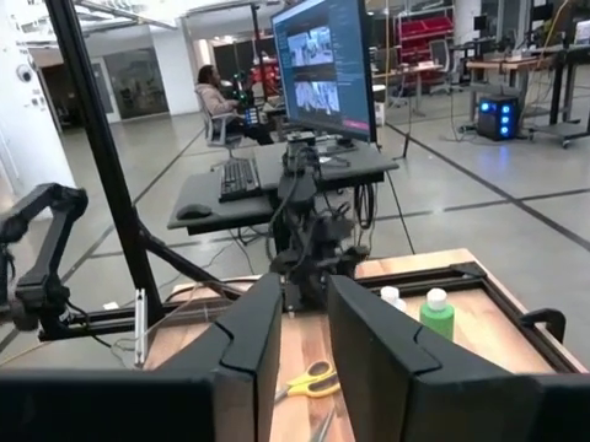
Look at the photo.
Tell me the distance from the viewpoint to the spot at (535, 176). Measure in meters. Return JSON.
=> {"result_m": 4.046}
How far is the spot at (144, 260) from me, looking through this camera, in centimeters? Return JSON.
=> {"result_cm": 83.2}
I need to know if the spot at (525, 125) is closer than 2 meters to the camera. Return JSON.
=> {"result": false}
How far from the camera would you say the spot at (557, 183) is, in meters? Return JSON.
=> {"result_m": 3.790}
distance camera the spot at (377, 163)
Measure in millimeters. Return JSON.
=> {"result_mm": 1404}
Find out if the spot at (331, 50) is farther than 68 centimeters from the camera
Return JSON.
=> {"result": true}
